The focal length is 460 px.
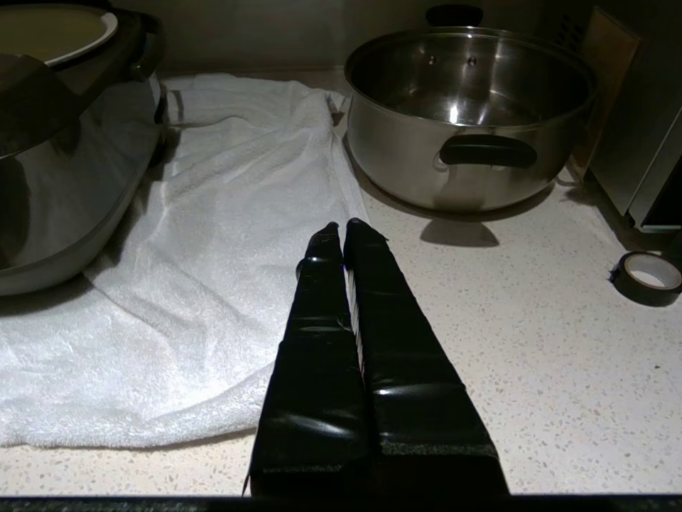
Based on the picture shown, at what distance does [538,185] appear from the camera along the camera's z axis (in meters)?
0.475

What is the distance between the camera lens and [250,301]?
396 mm

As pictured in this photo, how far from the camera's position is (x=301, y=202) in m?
0.501

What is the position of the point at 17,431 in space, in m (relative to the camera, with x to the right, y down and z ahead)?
(-0.231, 0.125, 0.307)

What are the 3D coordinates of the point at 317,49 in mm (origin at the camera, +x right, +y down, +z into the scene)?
(-38, -310, 683)

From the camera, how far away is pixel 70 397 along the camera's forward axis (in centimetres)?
32.6

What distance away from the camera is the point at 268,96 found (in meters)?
0.647

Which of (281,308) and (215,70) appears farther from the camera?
(215,70)

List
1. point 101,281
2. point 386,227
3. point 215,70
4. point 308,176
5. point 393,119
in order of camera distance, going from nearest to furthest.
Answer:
point 101,281, point 393,119, point 386,227, point 308,176, point 215,70

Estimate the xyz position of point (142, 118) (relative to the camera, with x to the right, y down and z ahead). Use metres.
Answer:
(-0.203, -0.140, 0.448)

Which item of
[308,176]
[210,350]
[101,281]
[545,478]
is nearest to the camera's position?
[545,478]

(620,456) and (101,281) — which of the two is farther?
(101,281)

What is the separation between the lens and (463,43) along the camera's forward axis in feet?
1.943

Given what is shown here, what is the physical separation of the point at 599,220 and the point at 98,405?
1.684 ft

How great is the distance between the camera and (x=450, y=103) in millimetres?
603

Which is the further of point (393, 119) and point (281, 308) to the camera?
point (393, 119)

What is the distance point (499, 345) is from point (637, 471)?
121 mm

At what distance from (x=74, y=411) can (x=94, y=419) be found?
1.8 cm

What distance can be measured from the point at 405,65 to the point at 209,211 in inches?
12.37

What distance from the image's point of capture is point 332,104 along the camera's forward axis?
2.068 ft

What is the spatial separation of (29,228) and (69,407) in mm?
135

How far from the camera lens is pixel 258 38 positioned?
66.9cm

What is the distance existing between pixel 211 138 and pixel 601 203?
46.4 cm
